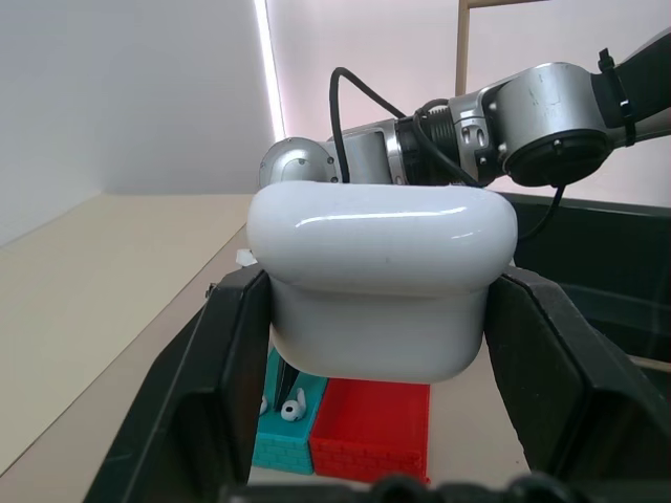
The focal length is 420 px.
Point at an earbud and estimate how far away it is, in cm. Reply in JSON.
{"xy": [295, 408], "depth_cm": 30.2}
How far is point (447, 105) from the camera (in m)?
0.287
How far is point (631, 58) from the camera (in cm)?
25.5
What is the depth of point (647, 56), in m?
0.245
